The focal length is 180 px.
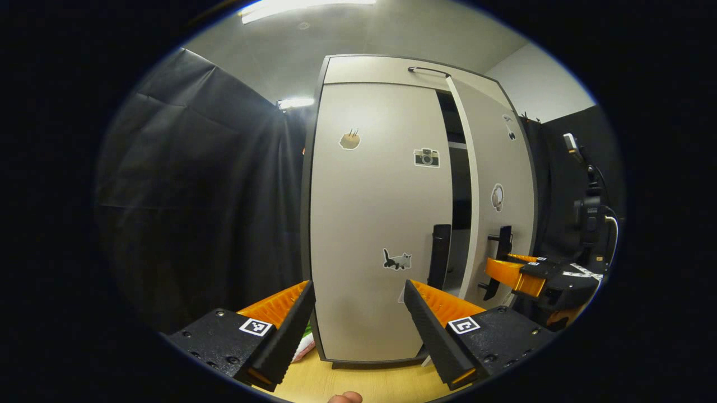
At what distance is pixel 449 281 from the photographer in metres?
0.542

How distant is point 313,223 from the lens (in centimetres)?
29.8

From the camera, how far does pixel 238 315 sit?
0.064 m

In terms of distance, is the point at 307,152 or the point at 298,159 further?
the point at 298,159

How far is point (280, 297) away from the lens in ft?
0.352

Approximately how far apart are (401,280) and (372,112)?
0.366 m

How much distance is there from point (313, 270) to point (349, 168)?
21.5 centimetres

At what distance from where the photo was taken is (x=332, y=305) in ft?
0.974

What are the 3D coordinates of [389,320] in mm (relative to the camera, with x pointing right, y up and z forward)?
(66, -276, 297)

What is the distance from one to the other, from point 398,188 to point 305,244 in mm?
194

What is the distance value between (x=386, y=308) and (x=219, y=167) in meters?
0.746

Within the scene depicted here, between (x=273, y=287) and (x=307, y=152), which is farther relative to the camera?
(x=273, y=287)

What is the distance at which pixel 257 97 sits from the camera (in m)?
0.685

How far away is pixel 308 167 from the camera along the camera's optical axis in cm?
29.7

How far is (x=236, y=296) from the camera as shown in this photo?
1.722ft

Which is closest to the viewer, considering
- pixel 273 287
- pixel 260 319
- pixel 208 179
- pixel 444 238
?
pixel 260 319

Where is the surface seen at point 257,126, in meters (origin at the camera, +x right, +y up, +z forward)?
(-0.515, 0.453, 0.731)

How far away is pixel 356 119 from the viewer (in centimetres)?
30.6

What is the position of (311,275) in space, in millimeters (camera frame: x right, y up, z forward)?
(-84, -148, 295)

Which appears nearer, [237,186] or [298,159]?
[237,186]

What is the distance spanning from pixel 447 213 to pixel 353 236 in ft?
0.570

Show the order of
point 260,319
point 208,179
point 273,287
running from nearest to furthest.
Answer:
point 260,319, point 208,179, point 273,287

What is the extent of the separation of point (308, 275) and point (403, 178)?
0.259 m
